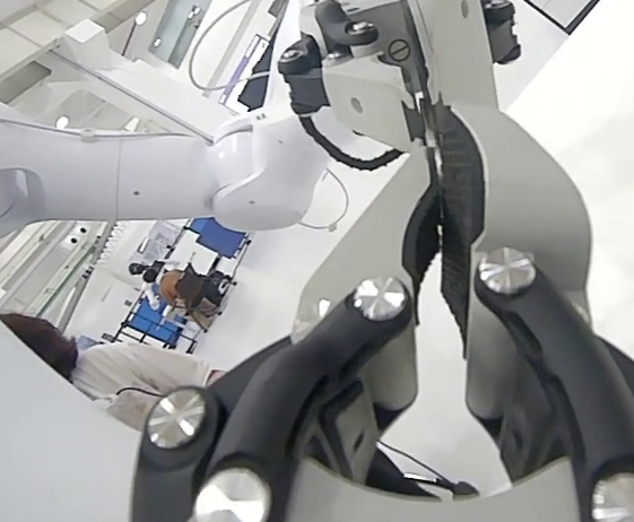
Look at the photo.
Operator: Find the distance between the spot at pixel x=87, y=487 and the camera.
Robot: 41.3 centimeters
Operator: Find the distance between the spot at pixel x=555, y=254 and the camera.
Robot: 9.2 centimeters
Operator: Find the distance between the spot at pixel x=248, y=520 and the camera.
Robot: 6.5 centimeters
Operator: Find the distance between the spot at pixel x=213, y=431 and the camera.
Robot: 8.0 centimeters
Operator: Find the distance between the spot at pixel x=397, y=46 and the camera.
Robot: 18.8 centimeters
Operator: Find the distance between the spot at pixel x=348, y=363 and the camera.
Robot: 8.3 centimeters
